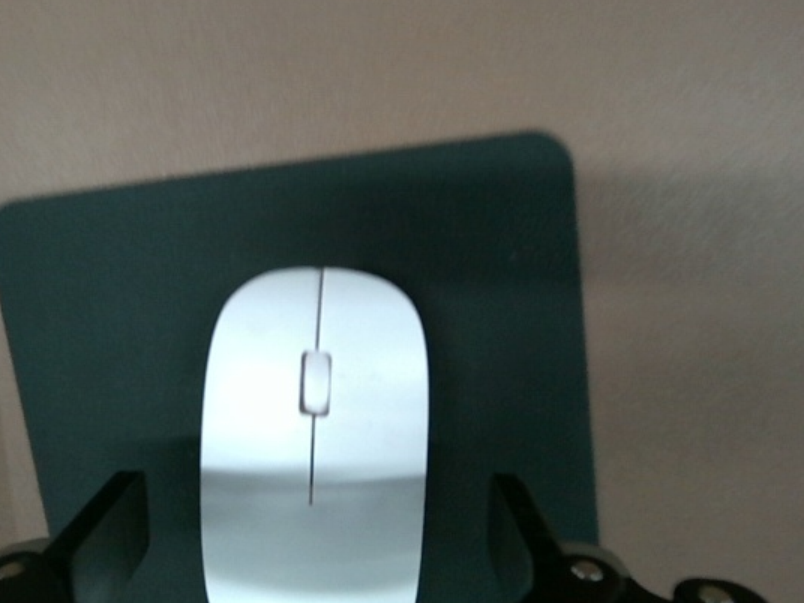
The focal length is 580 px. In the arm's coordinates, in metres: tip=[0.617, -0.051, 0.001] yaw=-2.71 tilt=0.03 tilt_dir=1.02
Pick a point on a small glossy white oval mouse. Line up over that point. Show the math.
Small glossy white oval mouse: at (314, 444)
Where the gripper would land: (317, 506)
Error right in the image ≈ 0.001 m
Error up in the image ≈ 0.024 m
Image right, in the arm's axes = (cos(yaw), sin(yaw)) = (cos(-2.71), sin(-2.71)) = (-0.908, -0.418)
Image up, in the arm's axes = (-sin(yaw), cos(yaw)) = (0.418, -0.908)
Move = error right × image right + error up × image up = 0.001 × (-0.908, -0.418) + 0.024 × (0.418, -0.908) = (0.009, -0.022) m
Target = tip + move = (0.617, -0.051) + (0.009, -0.022) = (0.626, -0.073) m
Length of the move = √(0.009² + (-0.022)²) = 0.024 m
Lined up before moving (within 0.02 m)? 0.024 ≥ 0.02, so no
